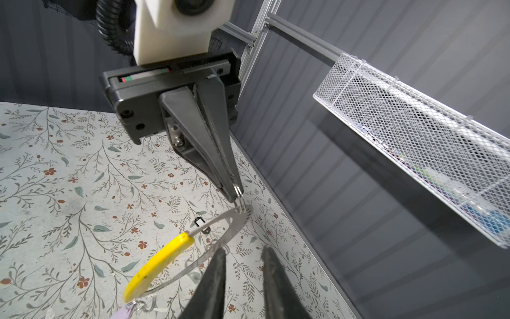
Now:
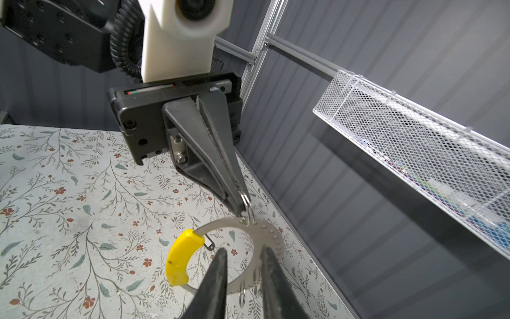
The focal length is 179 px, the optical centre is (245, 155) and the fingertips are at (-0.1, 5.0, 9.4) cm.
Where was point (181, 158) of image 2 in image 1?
[179, 142]
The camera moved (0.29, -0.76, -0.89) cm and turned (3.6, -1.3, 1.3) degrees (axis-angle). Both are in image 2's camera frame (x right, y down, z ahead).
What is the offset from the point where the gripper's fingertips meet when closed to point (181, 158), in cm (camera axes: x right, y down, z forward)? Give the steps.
In image 1: (179, 142)
Lens distortion: small, but non-square pixels can throw off triangulation
Estimated depth ≈ 15.1 cm
Right of the camera = (x - centre x) × depth / focal length = (181 - 245) × 15.1 / 179 = -5.4 cm
Down from the camera = (y - centre y) × depth / focal length = (158 - 155) × 15.1 / 179 = 0.3 cm
From the fingertips = (right, down, depth) - fingertips = (-5.4, 0.3, 15.1) - (-0.1, 5.0, 9.4) = (-5.3, -4.7, 5.7) cm
Between the fingers? no
